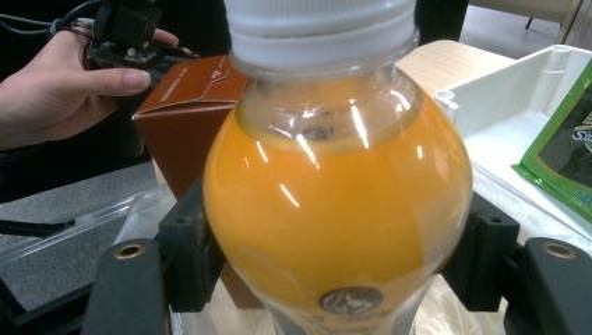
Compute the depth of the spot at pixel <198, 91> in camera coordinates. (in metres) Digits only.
0.134

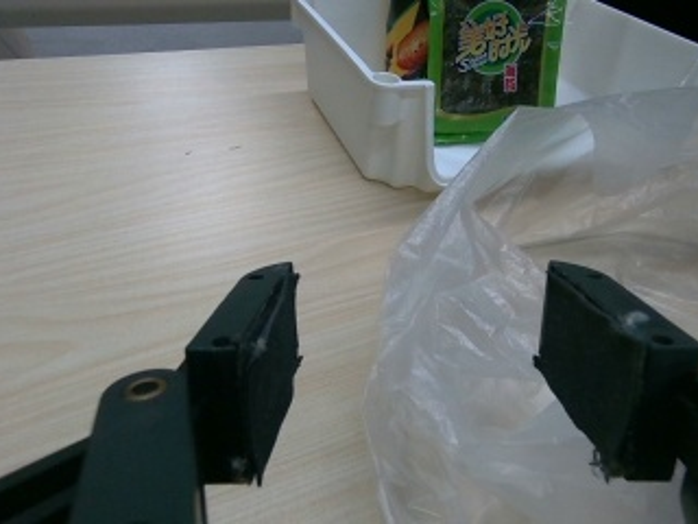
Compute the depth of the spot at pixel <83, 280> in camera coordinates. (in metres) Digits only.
0.249

